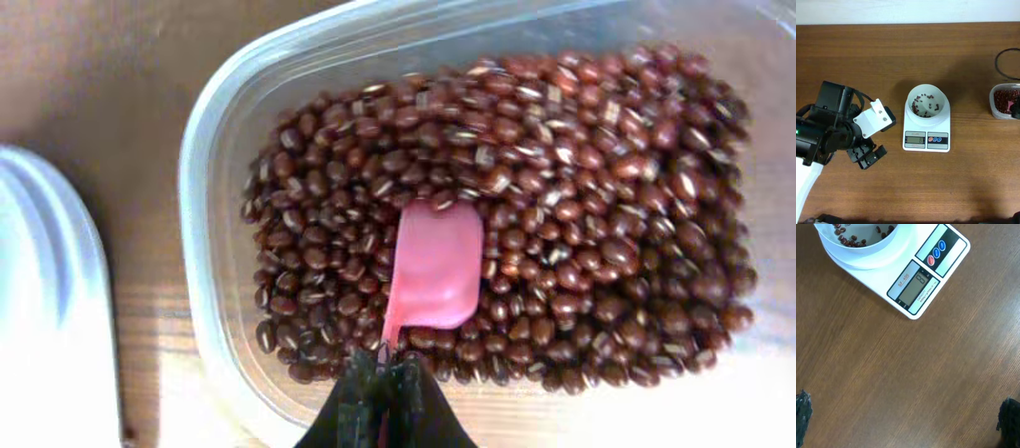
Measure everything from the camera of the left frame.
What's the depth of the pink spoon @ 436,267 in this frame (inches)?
4.4 in from the camera.
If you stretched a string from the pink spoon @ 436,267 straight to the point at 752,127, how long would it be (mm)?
About 119 mm, straight-line.
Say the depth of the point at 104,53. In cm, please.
The point at 104,53 sits about 22.8 cm away.
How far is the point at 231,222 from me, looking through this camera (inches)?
About 4.8 in.
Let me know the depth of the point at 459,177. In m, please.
0.114 m from the camera.
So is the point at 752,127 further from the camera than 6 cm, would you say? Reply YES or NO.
YES.
